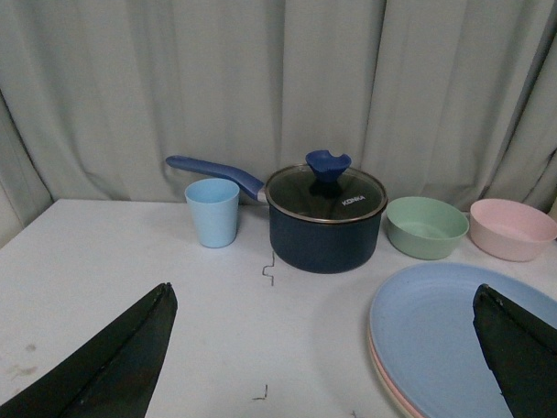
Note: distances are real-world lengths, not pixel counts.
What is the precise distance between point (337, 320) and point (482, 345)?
13.50 inches

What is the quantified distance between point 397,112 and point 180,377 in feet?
1.43

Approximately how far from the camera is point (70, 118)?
55.6cm

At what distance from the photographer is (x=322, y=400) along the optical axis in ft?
1.11

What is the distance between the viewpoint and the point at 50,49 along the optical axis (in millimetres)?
500

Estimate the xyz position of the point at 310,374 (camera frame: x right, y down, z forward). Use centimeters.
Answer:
(3.1, 16.5, 36.2)

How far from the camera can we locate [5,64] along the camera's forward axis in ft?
1.66

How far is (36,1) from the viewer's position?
0.47 m

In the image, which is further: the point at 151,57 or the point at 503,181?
the point at 503,181

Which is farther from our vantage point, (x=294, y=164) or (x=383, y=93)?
(x=294, y=164)

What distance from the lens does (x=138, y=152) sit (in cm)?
57.8

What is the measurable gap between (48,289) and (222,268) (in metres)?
0.22

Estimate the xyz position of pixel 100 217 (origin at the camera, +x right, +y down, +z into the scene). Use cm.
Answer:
(-29.5, 1.4, 60.8)

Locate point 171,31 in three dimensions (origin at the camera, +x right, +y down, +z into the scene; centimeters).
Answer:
(-14.1, -23.4, 48.1)

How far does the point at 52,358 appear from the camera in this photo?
38.0 cm

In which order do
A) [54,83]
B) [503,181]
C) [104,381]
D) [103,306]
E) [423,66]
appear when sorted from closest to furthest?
[104,381]
[103,306]
[423,66]
[54,83]
[503,181]

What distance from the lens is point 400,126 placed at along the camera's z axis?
0.53 m

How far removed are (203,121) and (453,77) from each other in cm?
35.9

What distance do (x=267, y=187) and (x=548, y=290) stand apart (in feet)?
1.31

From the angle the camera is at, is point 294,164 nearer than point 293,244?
No

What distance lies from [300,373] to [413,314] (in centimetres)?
15.1

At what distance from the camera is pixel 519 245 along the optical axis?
50.3cm

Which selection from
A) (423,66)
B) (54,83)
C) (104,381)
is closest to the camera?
(104,381)
